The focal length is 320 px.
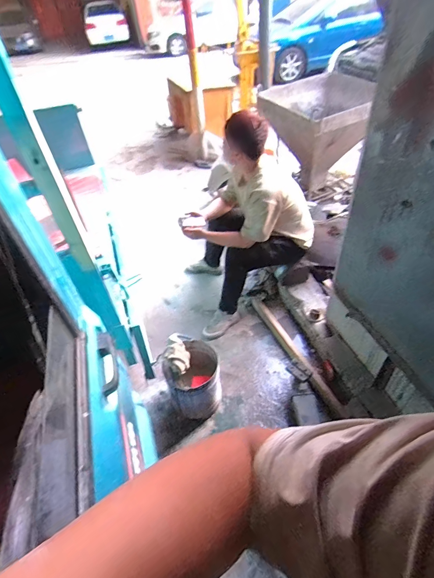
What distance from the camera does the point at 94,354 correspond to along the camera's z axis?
80.7cm

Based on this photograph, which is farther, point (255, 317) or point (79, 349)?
point (255, 317)

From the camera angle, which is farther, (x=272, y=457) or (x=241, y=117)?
(x=241, y=117)

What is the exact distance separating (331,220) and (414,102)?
44.48 inches

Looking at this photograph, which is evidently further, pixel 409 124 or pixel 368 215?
pixel 368 215

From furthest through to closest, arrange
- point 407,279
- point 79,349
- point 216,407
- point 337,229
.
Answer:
point 337,229
point 216,407
point 407,279
point 79,349

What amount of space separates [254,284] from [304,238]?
2.013ft

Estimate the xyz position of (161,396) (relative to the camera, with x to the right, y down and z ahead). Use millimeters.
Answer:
(-319, 615, 1814)

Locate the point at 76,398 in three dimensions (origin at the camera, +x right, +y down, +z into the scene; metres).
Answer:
(-0.286, 0.222, 0.644)

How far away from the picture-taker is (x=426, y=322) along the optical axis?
1.128 m

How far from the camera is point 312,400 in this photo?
1.570 m

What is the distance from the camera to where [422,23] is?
0.786 meters

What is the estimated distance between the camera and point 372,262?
1.322m

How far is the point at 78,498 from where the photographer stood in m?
0.527

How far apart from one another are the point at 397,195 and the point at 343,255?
0.490 m

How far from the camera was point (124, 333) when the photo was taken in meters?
1.243

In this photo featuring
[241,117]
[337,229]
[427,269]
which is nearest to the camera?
[427,269]

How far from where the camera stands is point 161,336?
7.050 feet

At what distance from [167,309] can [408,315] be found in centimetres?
141.4

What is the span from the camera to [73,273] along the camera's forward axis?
983 mm

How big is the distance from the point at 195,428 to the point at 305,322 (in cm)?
90.1

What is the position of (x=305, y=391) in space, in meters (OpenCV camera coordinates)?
(0.451, 0.522, 1.620)

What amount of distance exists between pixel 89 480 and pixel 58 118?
7.953 ft
